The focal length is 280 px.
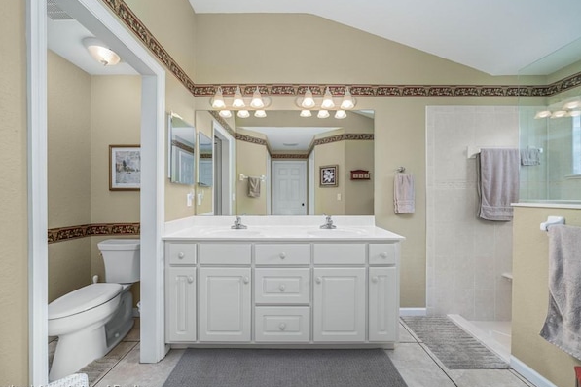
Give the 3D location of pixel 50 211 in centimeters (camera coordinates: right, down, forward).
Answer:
(-195, 14, 228)

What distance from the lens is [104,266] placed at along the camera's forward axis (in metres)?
2.52

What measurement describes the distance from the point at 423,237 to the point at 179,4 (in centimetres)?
297

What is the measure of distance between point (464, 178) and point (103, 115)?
11.4ft

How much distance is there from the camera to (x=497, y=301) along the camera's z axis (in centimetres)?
271

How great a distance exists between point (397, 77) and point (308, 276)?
2044mm

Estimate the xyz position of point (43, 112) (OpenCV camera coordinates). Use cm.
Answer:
(-90, -29, 103)

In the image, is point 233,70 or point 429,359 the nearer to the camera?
point 429,359

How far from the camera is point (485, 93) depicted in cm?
272

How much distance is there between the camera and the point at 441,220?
273cm

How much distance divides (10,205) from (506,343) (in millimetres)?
3245

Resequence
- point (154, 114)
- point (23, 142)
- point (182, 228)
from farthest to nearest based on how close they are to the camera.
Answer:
point (182, 228) → point (154, 114) → point (23, 142)

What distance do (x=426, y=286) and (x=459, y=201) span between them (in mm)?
882

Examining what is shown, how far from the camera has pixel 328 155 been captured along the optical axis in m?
2.69

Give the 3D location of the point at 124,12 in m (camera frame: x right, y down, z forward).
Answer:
(-0.93, -1.01, 1.57)

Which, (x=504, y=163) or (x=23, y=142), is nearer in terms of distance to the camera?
(x=23, y=142)

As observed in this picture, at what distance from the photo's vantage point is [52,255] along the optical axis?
229cm

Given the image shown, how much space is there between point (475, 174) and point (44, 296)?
322 centimetres

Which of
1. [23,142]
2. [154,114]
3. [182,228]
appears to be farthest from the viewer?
[182,228]

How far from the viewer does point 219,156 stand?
271 cm

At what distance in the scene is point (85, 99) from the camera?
8.40ft

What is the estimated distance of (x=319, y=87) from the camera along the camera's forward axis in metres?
2.69

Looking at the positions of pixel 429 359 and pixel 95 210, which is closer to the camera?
pixel 429 359
